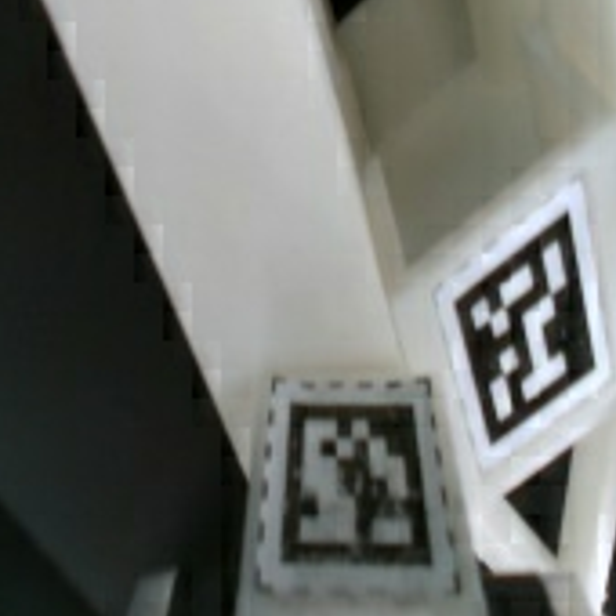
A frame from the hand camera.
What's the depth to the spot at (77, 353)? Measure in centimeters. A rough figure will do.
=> 21 cm.
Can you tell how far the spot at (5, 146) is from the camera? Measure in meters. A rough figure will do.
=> 0.18 m from the camera.
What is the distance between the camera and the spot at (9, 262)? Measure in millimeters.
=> Somewhere near 195 mm.
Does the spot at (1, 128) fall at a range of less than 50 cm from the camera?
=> yep
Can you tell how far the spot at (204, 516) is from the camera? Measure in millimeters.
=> Depth: 232 mm.
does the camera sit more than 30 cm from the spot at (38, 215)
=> nope
